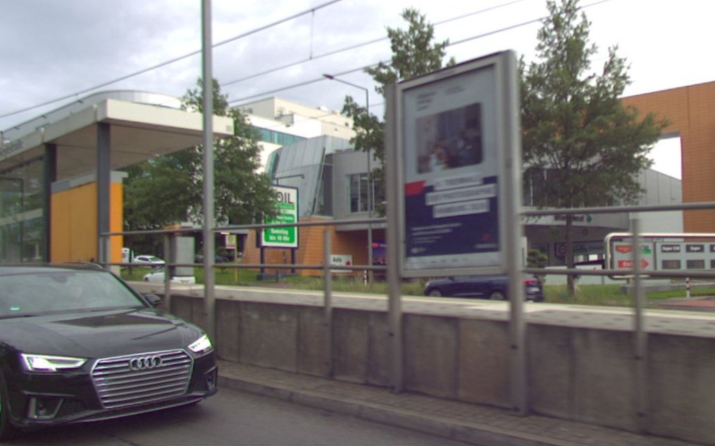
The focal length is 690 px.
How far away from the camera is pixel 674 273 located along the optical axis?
4609 millimetres

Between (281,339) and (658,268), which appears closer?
(658,268)

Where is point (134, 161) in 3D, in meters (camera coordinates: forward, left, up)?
(16.08, 4.86, 1.30)

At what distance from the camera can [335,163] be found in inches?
2426

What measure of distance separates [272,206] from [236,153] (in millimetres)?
4495

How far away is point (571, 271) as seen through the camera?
5.24m

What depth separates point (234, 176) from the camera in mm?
47502

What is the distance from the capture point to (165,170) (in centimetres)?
4909

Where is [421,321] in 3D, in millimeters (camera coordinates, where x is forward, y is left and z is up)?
(6475, -614, -910)

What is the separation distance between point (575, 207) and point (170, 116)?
8.94 m

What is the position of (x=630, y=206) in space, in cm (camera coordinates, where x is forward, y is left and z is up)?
(485, -199, 12)

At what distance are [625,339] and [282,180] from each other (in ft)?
172

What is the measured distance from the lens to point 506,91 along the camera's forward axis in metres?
5.75

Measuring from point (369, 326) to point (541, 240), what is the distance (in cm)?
6630

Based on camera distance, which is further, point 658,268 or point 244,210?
point 244,210

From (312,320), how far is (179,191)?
1629 inches

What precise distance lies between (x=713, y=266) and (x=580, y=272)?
3.48ft

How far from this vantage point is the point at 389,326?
6.82m

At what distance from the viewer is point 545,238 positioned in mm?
70213

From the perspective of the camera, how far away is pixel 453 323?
6.16 m

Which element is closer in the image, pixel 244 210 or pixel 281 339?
pixel 281 339

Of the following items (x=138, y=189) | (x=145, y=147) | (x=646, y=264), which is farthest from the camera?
(x=138, y=189)

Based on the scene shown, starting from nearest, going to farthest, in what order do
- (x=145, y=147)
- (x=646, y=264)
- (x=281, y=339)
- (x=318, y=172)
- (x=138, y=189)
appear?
(x=646, y=264), (x=281, y=339), (x=145, y=147), (x=138, y=189), (x=318, y=172)
